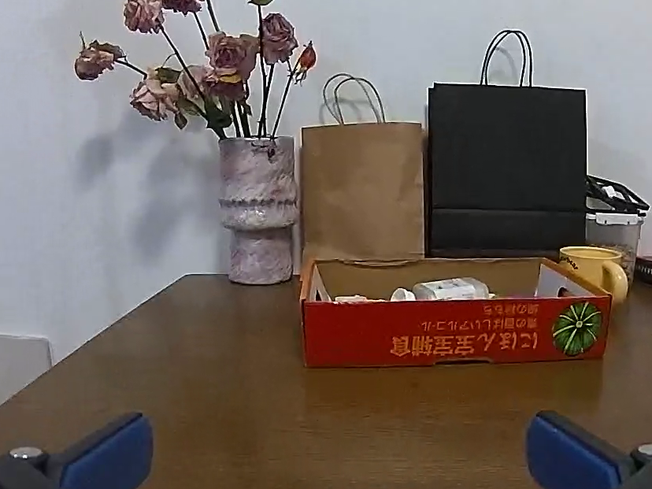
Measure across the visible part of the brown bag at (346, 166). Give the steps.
True size ≈ 20.6 cm
Endpoints: (301, 166), (423, 166)
Size in the image = 423 - 301 = 122 px
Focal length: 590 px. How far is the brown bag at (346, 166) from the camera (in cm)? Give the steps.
Depth = focal length × true size / size in the image = 590 × 20.6 / 122 = 99.6 cm
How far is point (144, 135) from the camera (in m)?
1.033
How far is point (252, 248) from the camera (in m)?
0.944
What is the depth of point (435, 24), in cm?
95.1
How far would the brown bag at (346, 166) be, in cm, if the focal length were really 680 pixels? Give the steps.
Depth = focal length × true size / size in the image = 680 × 20.6 / 122 = 114.8 cm
